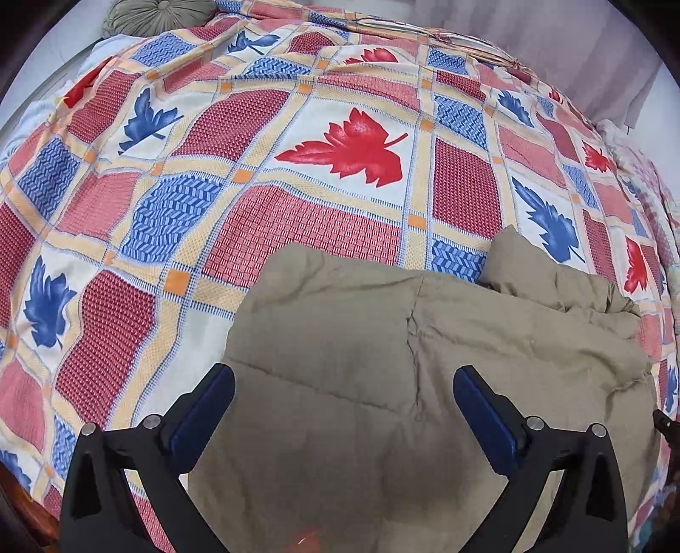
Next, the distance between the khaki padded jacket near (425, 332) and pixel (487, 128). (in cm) 39.3 cm
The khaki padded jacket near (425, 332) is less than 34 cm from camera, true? yes
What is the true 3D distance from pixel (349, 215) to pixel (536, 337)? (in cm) 18.4 cm
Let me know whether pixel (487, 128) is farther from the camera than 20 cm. yes
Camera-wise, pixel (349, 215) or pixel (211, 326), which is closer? pixel (211, 326)
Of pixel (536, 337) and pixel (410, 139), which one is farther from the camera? pixel (410, 139)
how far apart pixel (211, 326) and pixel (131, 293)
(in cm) 8.2 cm
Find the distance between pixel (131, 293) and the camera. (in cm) 16.7 cm
